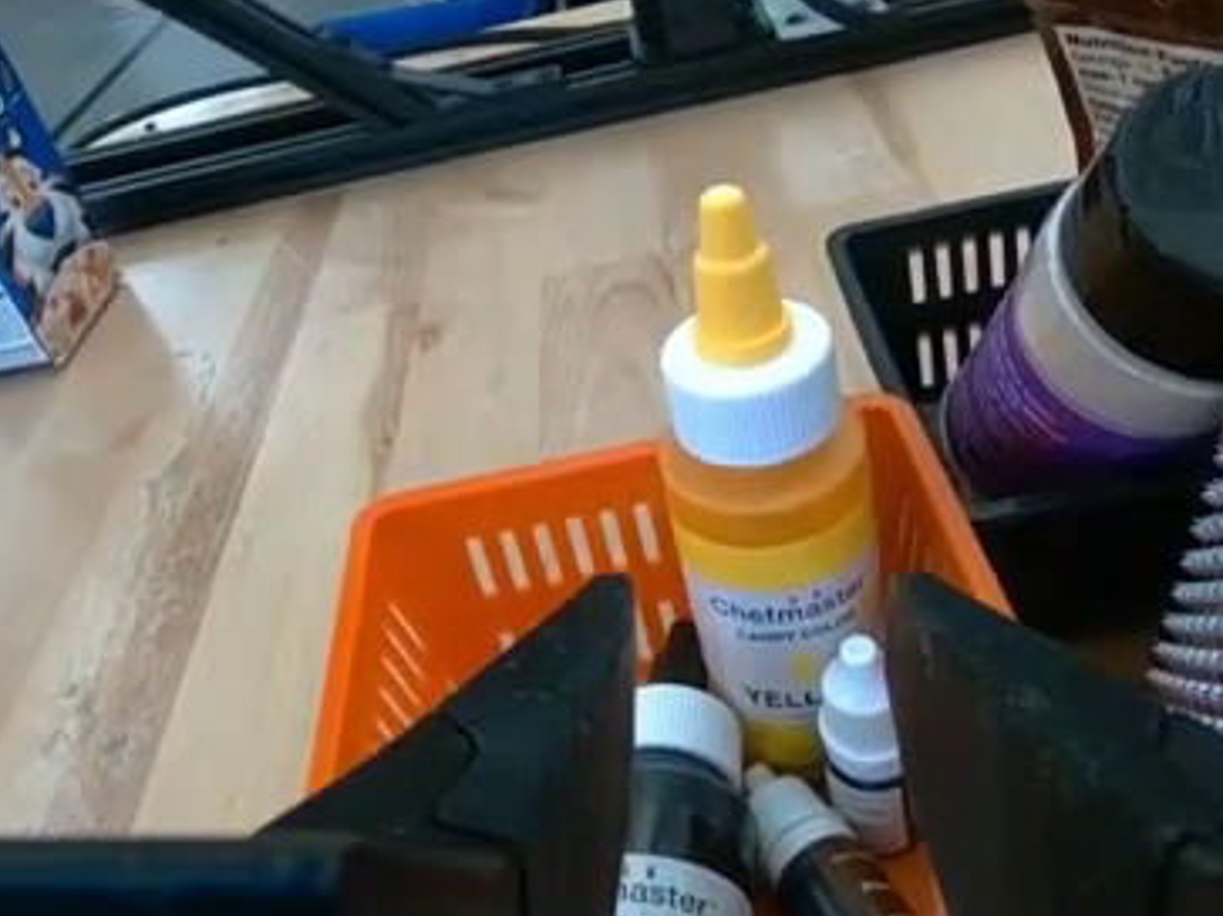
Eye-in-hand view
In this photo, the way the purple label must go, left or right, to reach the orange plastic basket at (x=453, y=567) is left.
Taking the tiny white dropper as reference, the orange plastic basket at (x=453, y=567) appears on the left side in the photo.
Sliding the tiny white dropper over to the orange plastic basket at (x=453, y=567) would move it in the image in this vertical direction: up.
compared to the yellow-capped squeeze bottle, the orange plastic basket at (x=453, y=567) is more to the left in this shot.
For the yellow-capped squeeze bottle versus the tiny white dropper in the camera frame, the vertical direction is up.
